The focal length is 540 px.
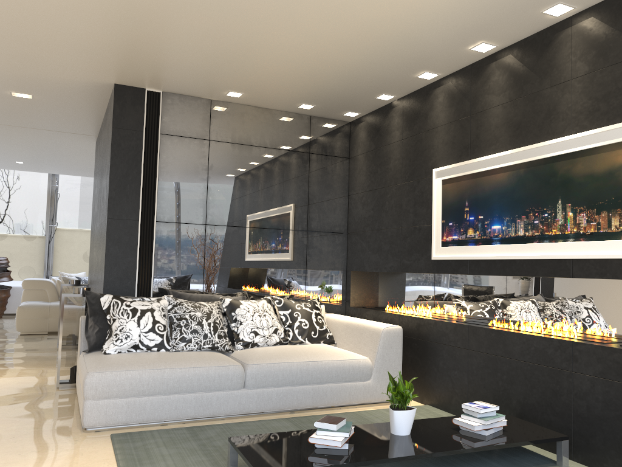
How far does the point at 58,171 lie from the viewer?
10393 mm

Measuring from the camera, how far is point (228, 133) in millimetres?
5667

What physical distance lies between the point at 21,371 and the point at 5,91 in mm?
2924

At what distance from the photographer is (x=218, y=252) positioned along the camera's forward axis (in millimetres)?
5561

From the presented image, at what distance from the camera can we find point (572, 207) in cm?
349

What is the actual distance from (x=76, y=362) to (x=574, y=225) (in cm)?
438

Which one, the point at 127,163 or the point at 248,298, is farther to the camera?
the point at 248,298

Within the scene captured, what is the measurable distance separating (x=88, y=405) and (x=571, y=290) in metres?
3.51

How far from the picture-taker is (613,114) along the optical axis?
327 centimetres

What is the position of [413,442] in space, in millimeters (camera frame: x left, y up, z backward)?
(-588, -1200, -3097)

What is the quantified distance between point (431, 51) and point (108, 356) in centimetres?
346

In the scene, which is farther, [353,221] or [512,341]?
[353,221]

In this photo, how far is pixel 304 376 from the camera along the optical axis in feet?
14.4

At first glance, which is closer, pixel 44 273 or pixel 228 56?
pixel 228 56

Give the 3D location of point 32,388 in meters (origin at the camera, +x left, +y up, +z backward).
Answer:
(2.55, -1.42, -4.94)

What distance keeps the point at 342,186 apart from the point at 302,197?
20.6 inches

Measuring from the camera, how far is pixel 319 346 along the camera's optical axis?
501cm

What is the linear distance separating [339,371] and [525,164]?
7.22ft

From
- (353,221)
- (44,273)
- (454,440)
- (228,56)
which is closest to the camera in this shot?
(454,440)

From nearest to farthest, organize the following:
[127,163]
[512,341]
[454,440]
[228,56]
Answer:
[454,440], [512,341], [228,56], [127,163]

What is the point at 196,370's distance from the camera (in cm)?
403

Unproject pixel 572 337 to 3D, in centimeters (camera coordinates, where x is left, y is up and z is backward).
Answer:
(-177, -70, -365)

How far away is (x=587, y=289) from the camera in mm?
3787
